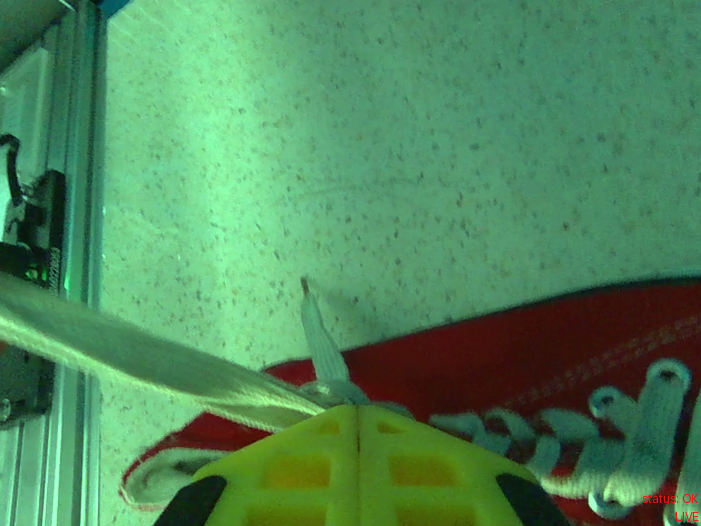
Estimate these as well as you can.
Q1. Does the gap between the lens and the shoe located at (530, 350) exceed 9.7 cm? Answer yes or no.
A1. yes

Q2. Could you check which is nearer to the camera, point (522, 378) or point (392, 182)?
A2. point (522, 378)

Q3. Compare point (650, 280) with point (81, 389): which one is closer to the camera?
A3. point (650, 280)

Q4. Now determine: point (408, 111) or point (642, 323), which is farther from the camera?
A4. point (408, 111)

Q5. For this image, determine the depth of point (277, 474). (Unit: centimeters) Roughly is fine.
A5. 7

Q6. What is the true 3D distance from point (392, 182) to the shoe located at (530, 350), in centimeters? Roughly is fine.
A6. 11

